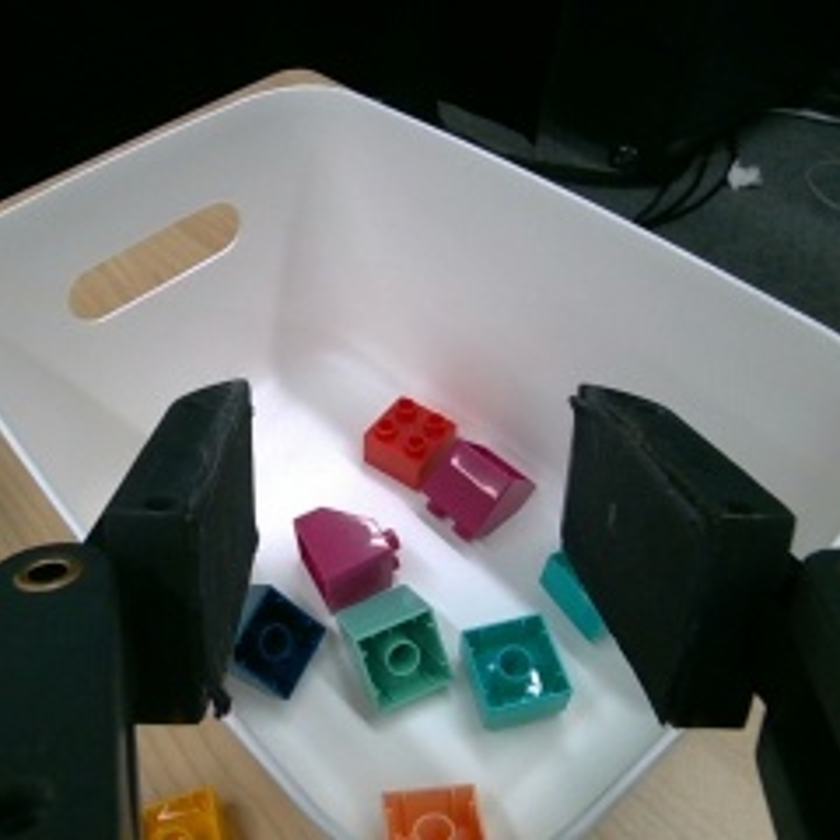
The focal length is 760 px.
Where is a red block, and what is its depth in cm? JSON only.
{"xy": [407, 435], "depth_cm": 34.7}
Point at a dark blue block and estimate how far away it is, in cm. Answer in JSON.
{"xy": [278, 638], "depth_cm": 29.8}
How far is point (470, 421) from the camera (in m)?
0.361
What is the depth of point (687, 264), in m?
0.225
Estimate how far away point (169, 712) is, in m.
0.080
